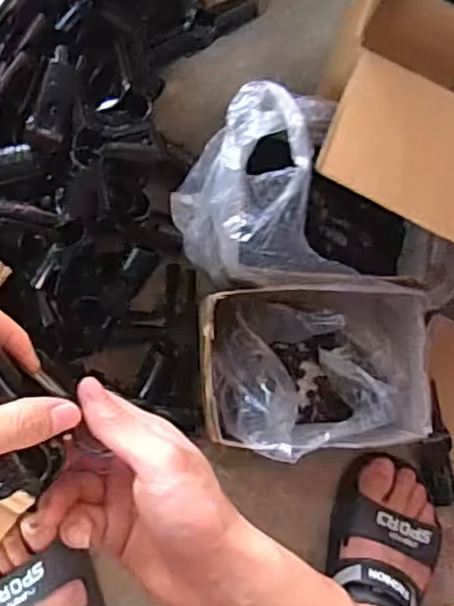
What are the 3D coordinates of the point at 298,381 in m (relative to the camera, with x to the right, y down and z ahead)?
(0.074, 0.082, 0.724)

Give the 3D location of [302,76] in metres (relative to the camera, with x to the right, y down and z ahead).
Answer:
(0.083, -0.252, 0.748)

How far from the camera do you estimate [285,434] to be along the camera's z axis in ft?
2.054

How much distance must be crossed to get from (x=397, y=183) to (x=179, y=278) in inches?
9.34

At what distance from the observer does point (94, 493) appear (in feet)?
1.311

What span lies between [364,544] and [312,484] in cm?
8.0

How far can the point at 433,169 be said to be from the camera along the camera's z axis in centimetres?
61.2

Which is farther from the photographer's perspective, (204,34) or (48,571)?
(204,34)

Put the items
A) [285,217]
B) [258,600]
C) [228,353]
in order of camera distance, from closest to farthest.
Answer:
[258,600], [285,217], [228,353]

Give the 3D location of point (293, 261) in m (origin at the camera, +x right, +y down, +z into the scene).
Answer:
(0.059, -0.038, 0.611)

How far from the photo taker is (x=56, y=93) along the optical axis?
1.853 ft

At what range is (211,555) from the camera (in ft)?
1.157

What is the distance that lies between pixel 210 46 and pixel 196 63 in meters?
0.026

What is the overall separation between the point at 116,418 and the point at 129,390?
0.958 feet

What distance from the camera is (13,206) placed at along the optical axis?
0.534 metres

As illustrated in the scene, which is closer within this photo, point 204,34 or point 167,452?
point 167,452

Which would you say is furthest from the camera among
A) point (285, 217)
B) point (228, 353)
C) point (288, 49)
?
point (288, 49)

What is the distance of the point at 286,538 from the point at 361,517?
0.272 ft

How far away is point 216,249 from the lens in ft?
2.138

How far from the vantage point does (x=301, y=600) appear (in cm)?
35.3

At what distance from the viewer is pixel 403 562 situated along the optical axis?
68.3 centimetres

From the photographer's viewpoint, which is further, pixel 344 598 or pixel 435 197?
pixel 435 197

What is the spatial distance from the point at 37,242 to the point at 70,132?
0.100m
